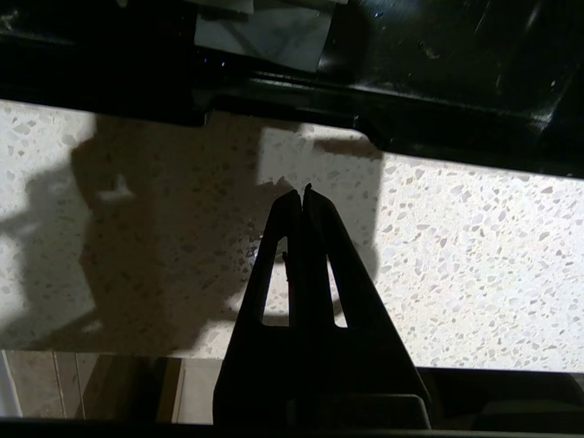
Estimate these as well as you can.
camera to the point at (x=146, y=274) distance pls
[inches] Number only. 6.6
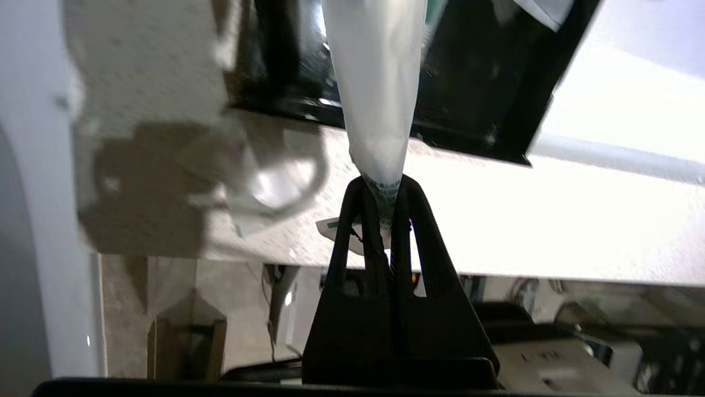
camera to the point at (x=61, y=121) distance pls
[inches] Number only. 8.8
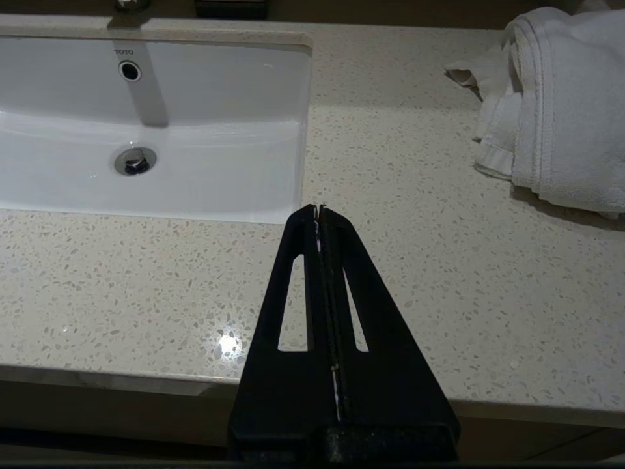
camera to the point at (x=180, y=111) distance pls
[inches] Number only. 21.1
